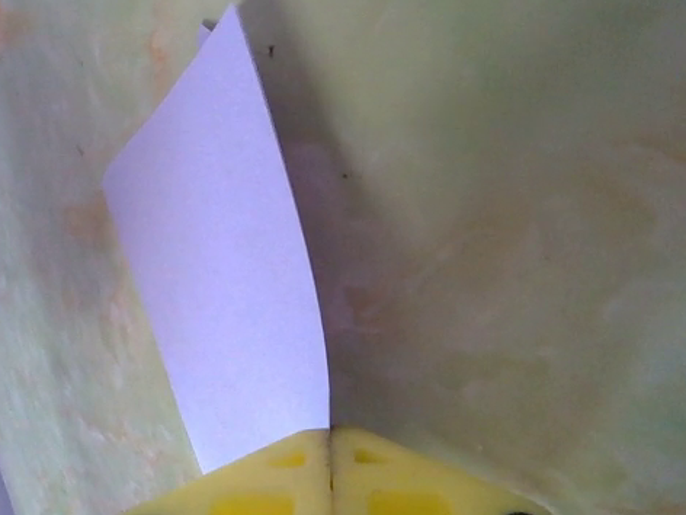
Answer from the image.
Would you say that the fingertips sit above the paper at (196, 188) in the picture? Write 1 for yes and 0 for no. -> 0.
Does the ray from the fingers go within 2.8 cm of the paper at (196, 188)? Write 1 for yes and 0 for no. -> 0
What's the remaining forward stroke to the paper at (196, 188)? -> 5.9 cm.
